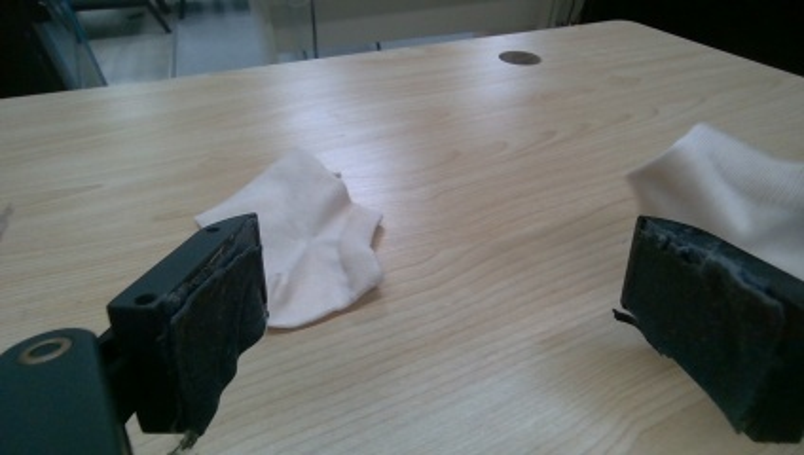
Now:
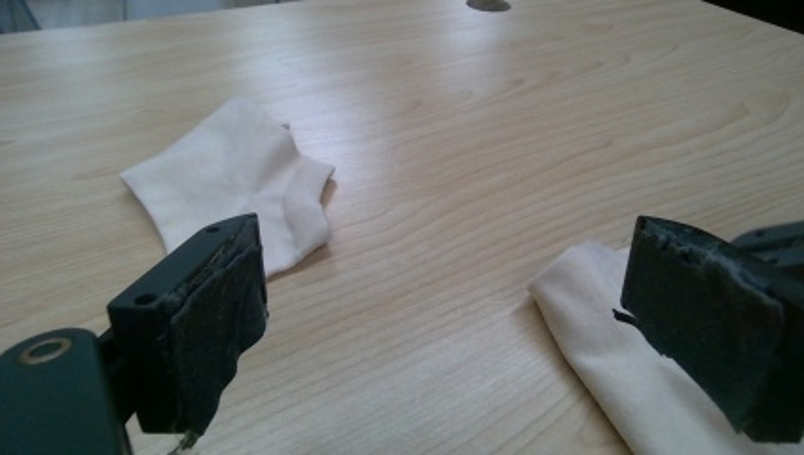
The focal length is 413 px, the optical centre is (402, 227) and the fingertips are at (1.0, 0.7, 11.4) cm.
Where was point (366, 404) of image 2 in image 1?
[418, 437]
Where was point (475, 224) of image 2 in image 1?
[513, 271]
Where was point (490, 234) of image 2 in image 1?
[527, 280]
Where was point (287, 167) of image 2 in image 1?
[340, 214]
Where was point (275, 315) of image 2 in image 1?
[334, 351]
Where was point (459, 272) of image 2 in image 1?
[499, 315]
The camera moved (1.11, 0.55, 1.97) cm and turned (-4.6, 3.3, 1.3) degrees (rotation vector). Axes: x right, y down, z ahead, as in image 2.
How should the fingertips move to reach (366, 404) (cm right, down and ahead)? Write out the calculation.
Same point in image 1: (418, 437)
Lens distortion: small
Without the rotation = (418, 437) rotated by (4.6, -3.3, -1.3) degrees = (398, 397)
Shift in x = 398 - 366 = 32 px
Pixels from centre = 398 - 402 = -4 px
Depth = (focal length * move right - pixels from centre * move ahead) / shift = (413 * 1.11 - (-4) * 1.97) / 32 = (458.43 - (-7.88)) / 32 = 466.31 / 32 = 14.6 cm
Right of the camera = (x - centre x) * depth / focal length = (366 - 402) * 14.6 / 413 = -1.3 cm
Down from the camera = (y - centre y) * depth / focal length = (404 - 227) * 14.6 / 413 = 6.3 cm
Offset = (right, down, depth) - fingertips = (-1.3, 6.3, 14.6) - (1.0, 0.7, 11.4) = (-2.3, 5.6, 3.2) cm
If I closed now, would that point be between the fingertips? no
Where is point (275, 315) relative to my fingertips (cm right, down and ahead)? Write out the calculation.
Same point in image 1: (334, 351)
Lens distortion: small
Without the rotation = (334, 351) rotated by (4.6, -3.3, -1.3) degrees = (313, 319)
Shift in x = 313 - 275 = 38 px
Pixels from centre = 313 - 402 = -89 px
Depth = (focal length * move right - pixels from centre * move ahead) / shift = (413 * 1.11 - (-89) * 1.97) / 38 = (458.43 - (-175.33)) / 38 = 633.76 / 38 = 16.7 cm
Right of the camera = (x - centre x) * depth / focal length = (275 - 402) * 16.7 / 413 = -5.1 cm
Down from the camera = (y - centre y) * depth / focal length = (315 - 227) * 16.7 / 413 = 3.6 cm
Offset = (right, down, depth) - fingertips = (-5.1, 3.6, 16.7) - (1.0, 0.7, 11.4) = (-6.1, 2.9, 5.3) cm
If I closed now, would that point be between the fingertips? no
